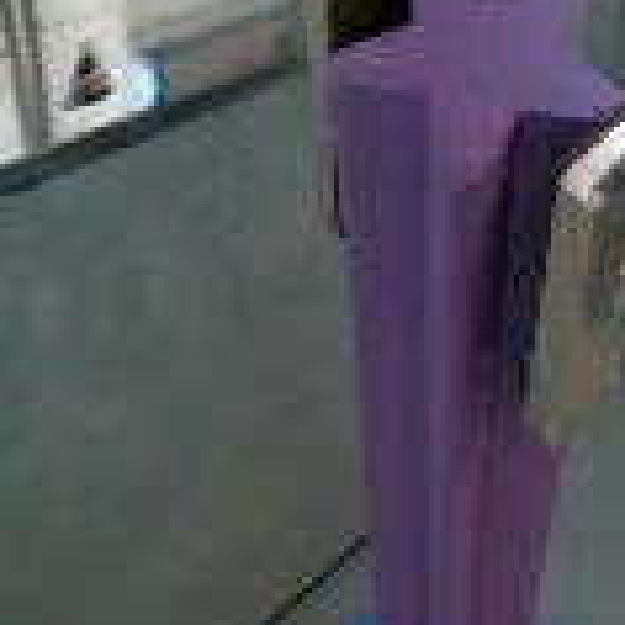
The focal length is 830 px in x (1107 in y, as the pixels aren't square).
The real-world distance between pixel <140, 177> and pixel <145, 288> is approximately 4.5 centimetres.
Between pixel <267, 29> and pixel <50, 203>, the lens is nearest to pixel <50, 203>.
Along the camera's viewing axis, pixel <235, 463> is 46.2 centimetres out.
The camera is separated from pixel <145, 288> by 45.1 centimetres.
